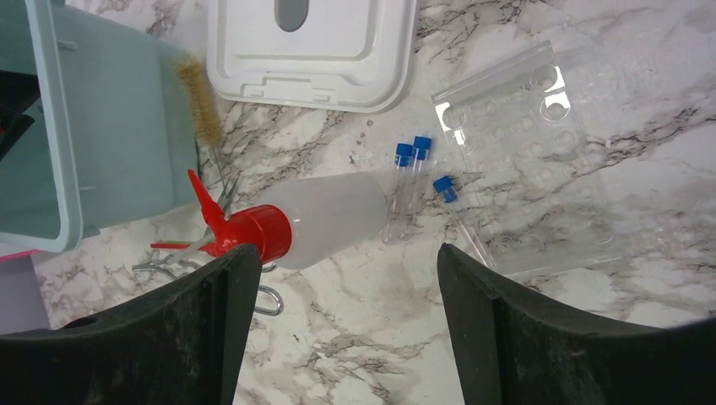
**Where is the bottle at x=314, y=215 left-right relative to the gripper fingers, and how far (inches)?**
0.9 inches to the left.

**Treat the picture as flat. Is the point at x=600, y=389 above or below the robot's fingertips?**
In the picture, the point at x=600, y=389 is below the robot's fingertips.

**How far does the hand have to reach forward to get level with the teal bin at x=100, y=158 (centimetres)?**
14.3 centimetres forward.

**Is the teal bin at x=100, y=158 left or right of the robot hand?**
Confirmed: left.

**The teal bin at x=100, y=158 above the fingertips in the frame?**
Yes.

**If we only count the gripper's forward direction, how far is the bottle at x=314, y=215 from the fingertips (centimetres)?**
About 6.2 centimetres, forward only.

